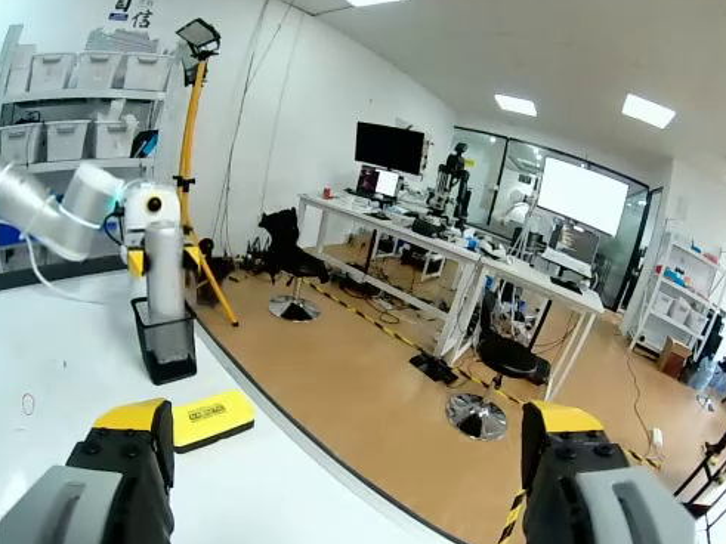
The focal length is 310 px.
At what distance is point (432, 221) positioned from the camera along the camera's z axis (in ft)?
6.571

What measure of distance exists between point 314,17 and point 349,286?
282.2 cm

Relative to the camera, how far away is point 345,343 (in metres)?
1.966

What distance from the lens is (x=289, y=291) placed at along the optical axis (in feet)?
8.156

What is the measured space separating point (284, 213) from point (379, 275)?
150.0 cm

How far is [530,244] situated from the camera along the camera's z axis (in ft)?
8.672

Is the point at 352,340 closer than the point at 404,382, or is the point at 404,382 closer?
the point at 404,382

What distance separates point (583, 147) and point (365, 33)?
397.5cm

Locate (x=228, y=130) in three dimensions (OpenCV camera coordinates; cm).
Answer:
(-113.0, -120.5, 227.8)

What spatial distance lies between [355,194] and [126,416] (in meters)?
2.661

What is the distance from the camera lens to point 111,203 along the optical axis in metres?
0.407

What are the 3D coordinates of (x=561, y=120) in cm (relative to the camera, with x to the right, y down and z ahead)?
(298.2, -223.9, 355.4)

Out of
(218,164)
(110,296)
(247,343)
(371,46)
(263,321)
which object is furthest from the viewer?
(371,46)

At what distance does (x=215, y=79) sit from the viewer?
197.8cm

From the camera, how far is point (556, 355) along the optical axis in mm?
2355

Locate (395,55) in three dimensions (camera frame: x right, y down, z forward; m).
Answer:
(0.444, -2.722, 3.227)

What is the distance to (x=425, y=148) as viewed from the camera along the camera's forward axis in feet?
7.860

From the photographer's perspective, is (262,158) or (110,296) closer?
(110,296)

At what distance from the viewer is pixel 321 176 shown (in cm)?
332.7

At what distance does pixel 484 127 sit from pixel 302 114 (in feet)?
12.350

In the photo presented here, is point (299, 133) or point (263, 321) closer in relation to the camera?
point (263, 321)

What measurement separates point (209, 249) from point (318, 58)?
7.421 ft

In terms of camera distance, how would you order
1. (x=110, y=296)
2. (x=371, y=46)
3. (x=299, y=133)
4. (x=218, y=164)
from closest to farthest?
(x=110, y=296), (x=218, y=164), (x=299, y=133), (x=371, y=46)
